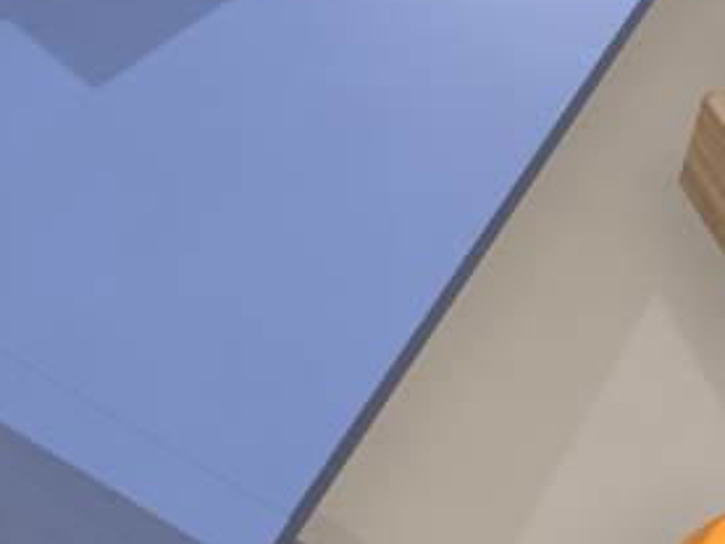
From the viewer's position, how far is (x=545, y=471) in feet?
1.31

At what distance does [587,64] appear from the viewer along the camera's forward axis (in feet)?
1.04

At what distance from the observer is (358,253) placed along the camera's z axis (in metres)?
0.28

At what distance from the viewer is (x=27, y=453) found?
271 mm

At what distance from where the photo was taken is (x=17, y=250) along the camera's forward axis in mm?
288

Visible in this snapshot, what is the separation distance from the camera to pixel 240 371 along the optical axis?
0.27 m
